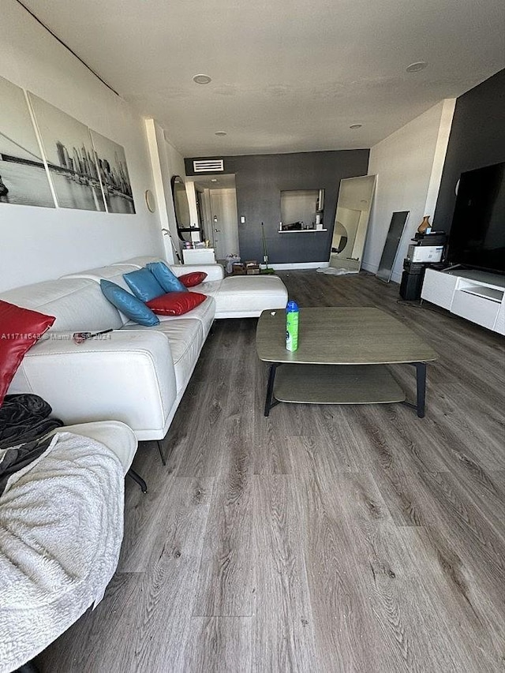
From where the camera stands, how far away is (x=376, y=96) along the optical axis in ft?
11.6

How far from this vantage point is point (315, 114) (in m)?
4.04

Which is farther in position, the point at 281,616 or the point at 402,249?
the point at 402,249

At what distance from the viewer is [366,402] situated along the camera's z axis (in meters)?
1.70

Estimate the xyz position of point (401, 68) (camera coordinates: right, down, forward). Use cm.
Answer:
(145, -261, 289)

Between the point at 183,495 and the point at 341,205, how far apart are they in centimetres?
654

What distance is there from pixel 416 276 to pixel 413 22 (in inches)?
95.9

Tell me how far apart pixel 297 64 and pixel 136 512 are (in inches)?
145

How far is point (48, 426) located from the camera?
1.08 meters

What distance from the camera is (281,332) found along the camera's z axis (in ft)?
6.21

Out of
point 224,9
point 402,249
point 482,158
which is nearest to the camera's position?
point 224,9

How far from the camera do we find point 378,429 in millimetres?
1615

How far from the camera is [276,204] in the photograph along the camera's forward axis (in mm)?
6520

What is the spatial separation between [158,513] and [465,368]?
2.27 m

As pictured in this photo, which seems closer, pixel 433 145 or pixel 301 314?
pixel 301 314

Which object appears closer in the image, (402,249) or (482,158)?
(482,158)

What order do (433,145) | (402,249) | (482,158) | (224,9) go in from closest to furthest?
(224,9), (482,158), (433,145), (402,249)

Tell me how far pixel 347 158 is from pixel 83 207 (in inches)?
225

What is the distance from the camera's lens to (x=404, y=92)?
347 cm

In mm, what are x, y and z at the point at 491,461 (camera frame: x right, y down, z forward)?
(1108, 583, 1382)

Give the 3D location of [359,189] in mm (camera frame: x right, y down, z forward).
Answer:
(2154, -2957, 5996)

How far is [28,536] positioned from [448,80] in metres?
4.85

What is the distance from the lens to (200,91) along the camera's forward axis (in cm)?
321
